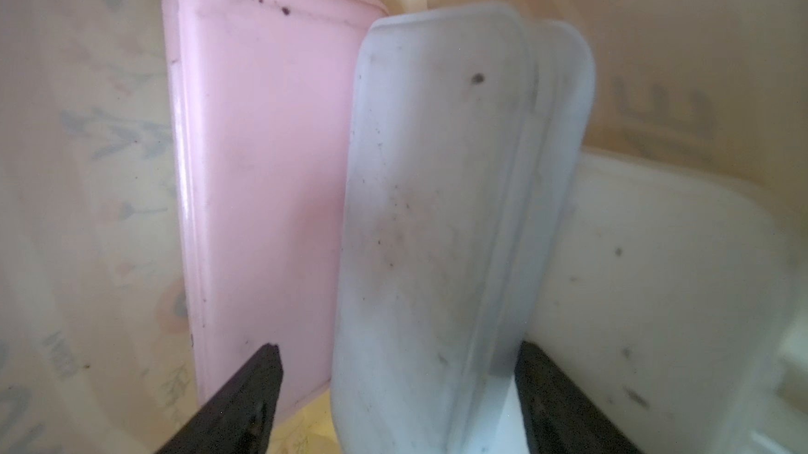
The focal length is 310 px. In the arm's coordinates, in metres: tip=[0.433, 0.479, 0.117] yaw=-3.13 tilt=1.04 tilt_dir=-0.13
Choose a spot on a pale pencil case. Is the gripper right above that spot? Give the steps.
Pale pencil case: pixel (438, 173)
Spot straight below the gripper: (432, 344)
Error right in the picture ≈ -0.008 m
Error up in the picture ≈ 0.051 m
Picture right, in the arm's axes = (cos(yaw), sin(yaw)) = (cos(-3.13), sin(-3.13)) = (-1.000, -0.012)
Picture up, in the arm's axes = (-sin(yaw), cos(yaw)) = (0.012, -1.000)
Move = error right * picture right + error up * picture up = -0.008 * (-1.000, -0.012) + 0.051 * (0.012, -1.000) = (0.009, -0.051) m
New position = tip + move = (0.433, 0.479) + (0.009, -0.051) = (0.442, 0.428) m
Distance to move = sqrt(0.009^2 + (-0.051)^2) = 0.052 m
Lined up (within 0.02 m)? 0.052 >= 0.02, so no
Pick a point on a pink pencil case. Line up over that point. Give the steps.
Pink pencil case: pixel (261, 150)
Spot straight below the gripper: (432, 344)
Error right in the picture ≈ -0.060 m
Error up in the picture ≈ 0.052 m
Picture right, in the arm's axes = (cos(yaw), sin(yaw)) = (cos(-3.13), sin(-3.13)) = (-1.000, -0.012)
Picture up, in the arm's axes = (-sin(yaw), cos(yaw)) = (0.012, -1.000)
Move = error right * picture right + error up * picture up = -0.060 * (-1.000, -0.012) + 0.052 * (0.012, -1.000) = (0.061, -0.051) m
New position = tip + move = (0.433, 0.479) + (0.061, -0.051) = (0.494, 0.428) m
Distance to move = sqrt(0.061^2 + (-0.051)^2) = 0.080 m
Lined up before the move (within 0.02 m)? 0.080 >= 0.02, so no
